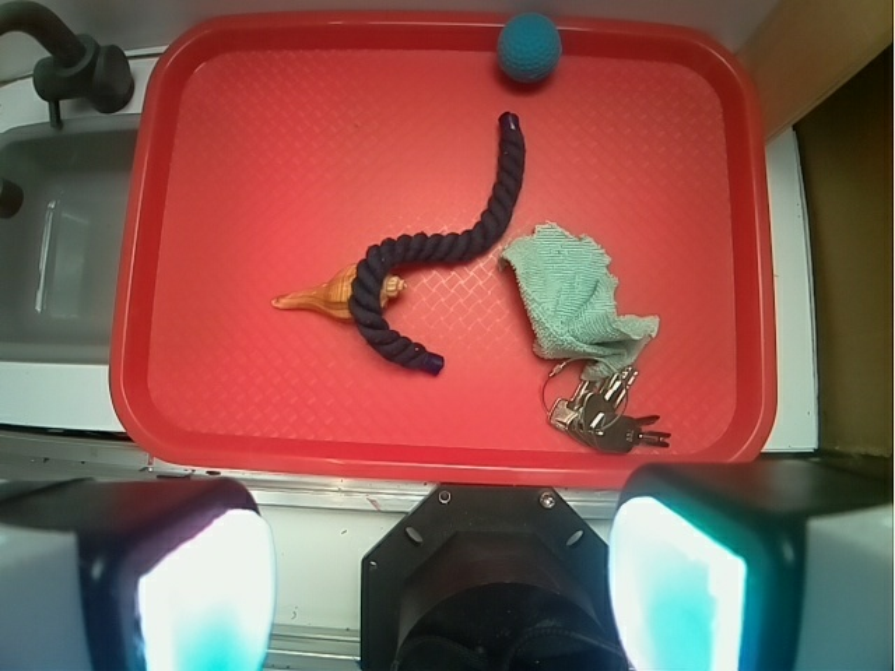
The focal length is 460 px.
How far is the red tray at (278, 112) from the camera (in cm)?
29.5
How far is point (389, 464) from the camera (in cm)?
27.2
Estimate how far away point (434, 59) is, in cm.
31.3
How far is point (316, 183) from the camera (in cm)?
30.7
